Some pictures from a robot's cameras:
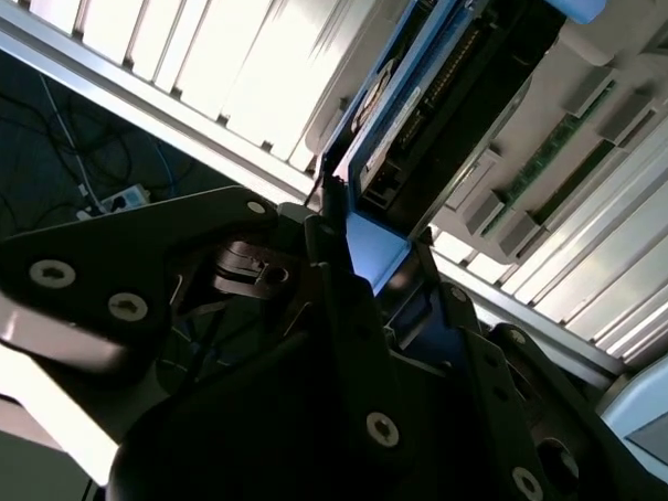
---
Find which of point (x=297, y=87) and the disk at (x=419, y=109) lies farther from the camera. point (x=297, y=87)
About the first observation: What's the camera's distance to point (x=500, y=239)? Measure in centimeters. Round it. 36 cm
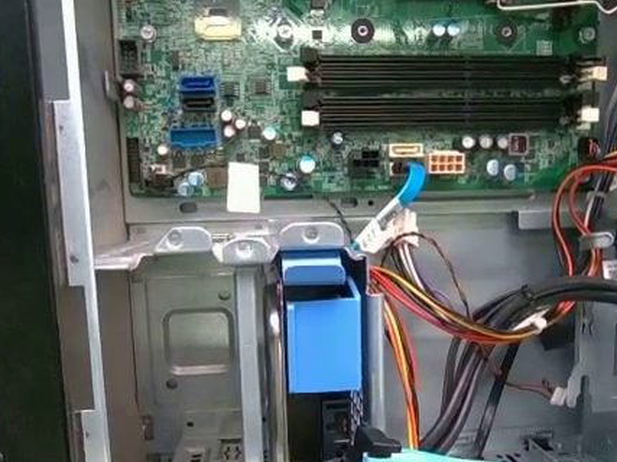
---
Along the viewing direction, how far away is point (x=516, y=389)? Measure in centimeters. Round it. 34 cm
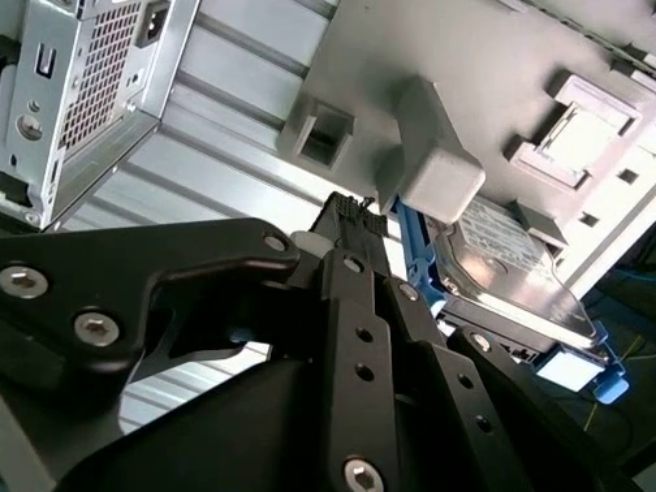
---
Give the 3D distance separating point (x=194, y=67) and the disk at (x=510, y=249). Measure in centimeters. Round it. 23 cm
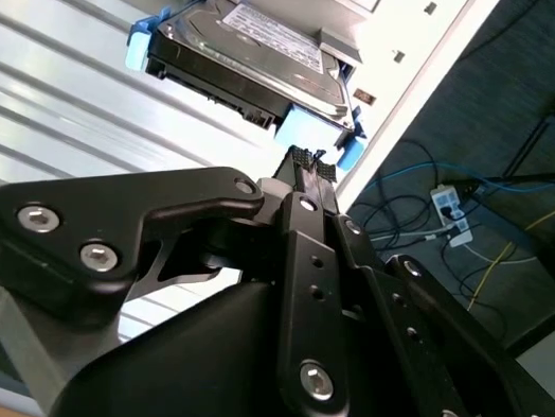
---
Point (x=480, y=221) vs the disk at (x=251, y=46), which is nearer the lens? the disk at (x=251, y=46)
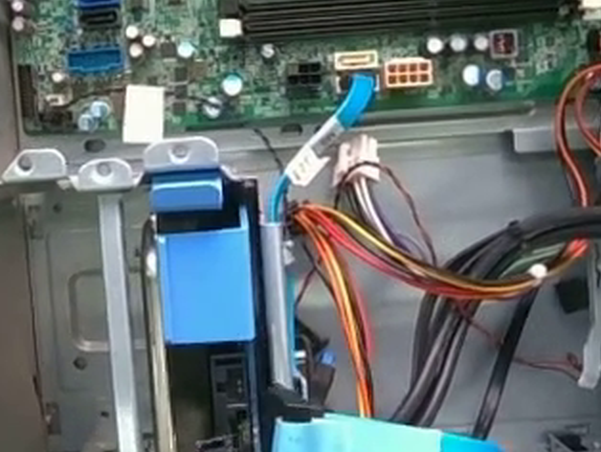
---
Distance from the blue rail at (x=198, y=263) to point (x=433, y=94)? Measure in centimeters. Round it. 18 cm
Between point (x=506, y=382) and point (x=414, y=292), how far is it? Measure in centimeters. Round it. 6 cm
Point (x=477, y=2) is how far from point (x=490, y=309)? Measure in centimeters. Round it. 14 cm
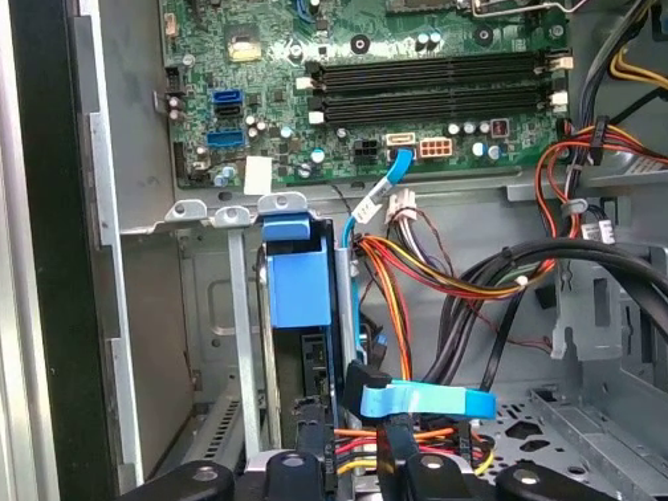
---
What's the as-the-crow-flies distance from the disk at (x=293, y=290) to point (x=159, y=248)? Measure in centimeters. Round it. 15 cm
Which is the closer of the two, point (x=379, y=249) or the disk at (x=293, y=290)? the disk at (x=293, y=290)
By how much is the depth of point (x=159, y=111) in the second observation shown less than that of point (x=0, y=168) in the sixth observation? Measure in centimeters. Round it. 5 cm
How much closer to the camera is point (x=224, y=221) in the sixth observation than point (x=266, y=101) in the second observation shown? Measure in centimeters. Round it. 12 cm
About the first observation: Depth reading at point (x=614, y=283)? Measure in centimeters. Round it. 39 cm
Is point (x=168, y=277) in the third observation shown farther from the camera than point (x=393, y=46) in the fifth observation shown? no
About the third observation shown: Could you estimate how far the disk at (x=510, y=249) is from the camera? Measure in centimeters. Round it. 30 cm
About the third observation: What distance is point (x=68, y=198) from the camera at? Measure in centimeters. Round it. 24 cm
